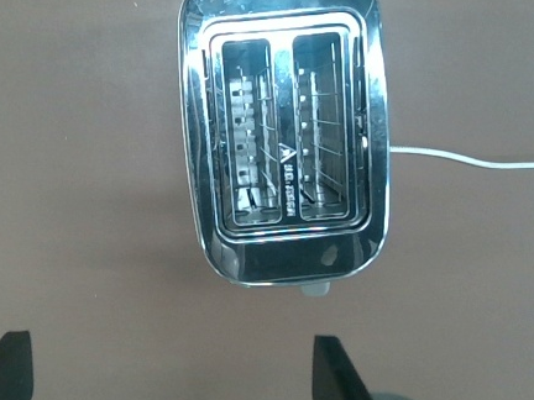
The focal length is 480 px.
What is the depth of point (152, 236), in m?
0.562
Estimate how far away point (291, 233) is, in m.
0.369
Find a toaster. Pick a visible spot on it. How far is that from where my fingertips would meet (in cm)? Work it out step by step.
Where the fingertips would meet: pixel (176, 346), depth ≈ 16.4 cm
Toaster: pixel (282, 120), depth ≈ 36.4 cm
Ahead = object depth - fingertip depth = 36.4 - 16.4 = 20.0 cm
Right of the fingertips ≈ 6.7 cm
Down from the fingertips ≈ -9.9 cm
Distance = √(ahead² + right² + down²) = √(20.0² + 6.7² + (-9.9)²) = 23.3 cm
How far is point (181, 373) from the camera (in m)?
0.587
